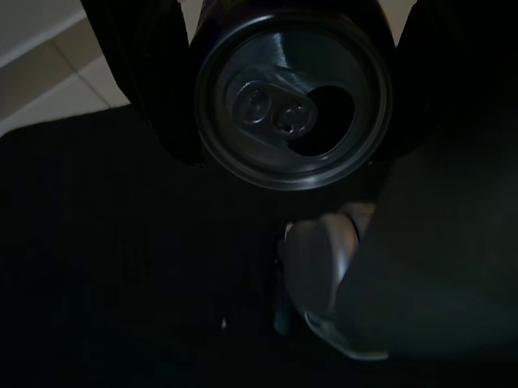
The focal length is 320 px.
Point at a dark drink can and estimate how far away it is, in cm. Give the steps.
Position in the image: (294, 93)
Opposite edges: (195, 95), (392, 95)
Apparent size = 392 − 195 = 197 px
Actual size ≈ 4.9 cm
Depth = focal length × actual size / apparent size = 320 × 4.9 / 197 = 8.0 cm
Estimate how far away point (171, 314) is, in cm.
49.6
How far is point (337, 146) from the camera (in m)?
0.091
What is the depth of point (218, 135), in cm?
8.8
